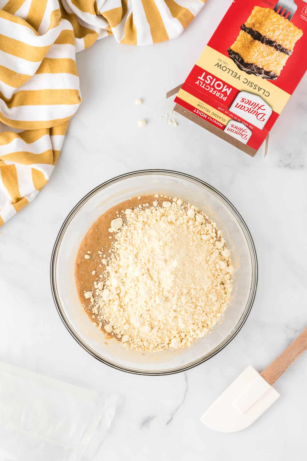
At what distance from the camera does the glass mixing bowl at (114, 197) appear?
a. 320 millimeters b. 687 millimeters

b. 687 millimeters

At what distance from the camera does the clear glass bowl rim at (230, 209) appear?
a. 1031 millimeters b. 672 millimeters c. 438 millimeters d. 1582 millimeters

b. 672 millimeters

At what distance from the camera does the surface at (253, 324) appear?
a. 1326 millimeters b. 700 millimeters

b. 700 millimeters

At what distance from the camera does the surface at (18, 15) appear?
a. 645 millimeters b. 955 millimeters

a. 645 millimeters

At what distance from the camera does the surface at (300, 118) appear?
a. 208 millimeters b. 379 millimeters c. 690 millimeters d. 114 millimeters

c. 690 millimeters

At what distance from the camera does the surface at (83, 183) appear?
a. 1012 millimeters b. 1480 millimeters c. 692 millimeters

c. 692 millimeters

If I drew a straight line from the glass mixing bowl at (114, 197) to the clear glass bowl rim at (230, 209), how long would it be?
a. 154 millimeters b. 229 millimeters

a. 154 millimeters

